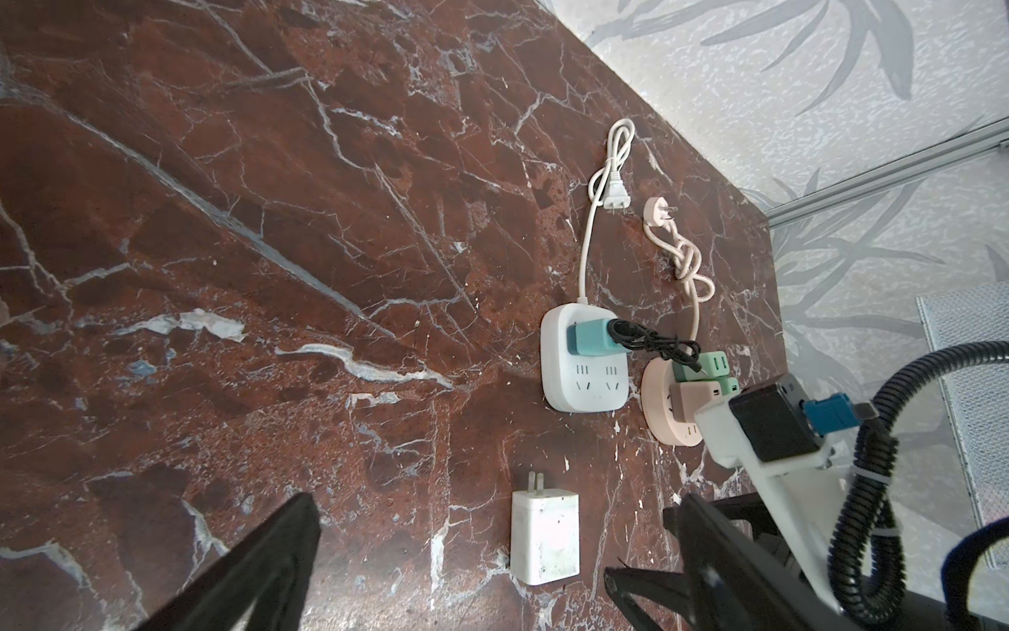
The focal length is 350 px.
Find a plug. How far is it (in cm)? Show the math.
Location: (615, 198)
Opposite edges: (616, 170), (616, 209)
Apparent size = 209 - 170 = 39 px
Real size ≈ 5.0 cm
Distance = focal length · real size / apparent size = 350 · 5.0 / 39 = 44.9 cm
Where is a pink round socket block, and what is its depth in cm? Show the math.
Location: (674, 432)
Opposite edges: (644, 413), (682, 399)
Apparent size = √((682 - 644)² + (413 - 399)²) = 40 px
Real size ≈ 4.4 cm
Distance = focal length · real size / apparent size = 350 · 4.4 / 40 = 38.5 cm
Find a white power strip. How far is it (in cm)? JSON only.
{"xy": [583, 382], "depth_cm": 33.4}
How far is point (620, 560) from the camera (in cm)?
35.8
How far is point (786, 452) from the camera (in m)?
0.164
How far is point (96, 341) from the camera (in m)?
0.184
